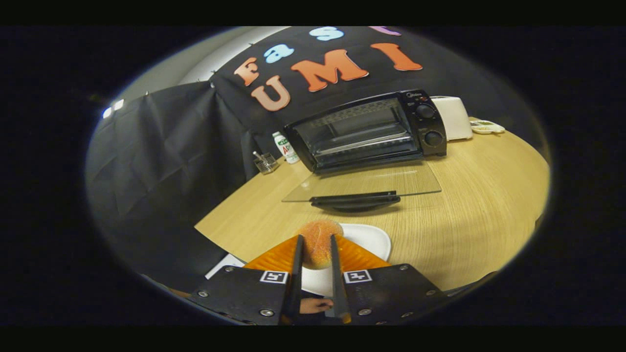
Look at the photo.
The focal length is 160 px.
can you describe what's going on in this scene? a gripper is reaching over a wooden table toward a round, bread-like item by a white plate. a black toaster oven with its glass door down sits behind it, and colorful letters hang on a dark backdrop.
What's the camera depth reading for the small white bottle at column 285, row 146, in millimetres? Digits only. 585
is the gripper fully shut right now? no, there's a gap between its fingers, so it's at least partly open.
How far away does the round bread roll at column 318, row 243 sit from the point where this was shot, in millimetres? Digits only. 126
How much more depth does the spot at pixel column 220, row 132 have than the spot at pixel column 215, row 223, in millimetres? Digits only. 455
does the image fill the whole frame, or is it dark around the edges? it's a round fisheye view with black around the edges.
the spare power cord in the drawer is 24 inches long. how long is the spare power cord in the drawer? it's 24 inches long.
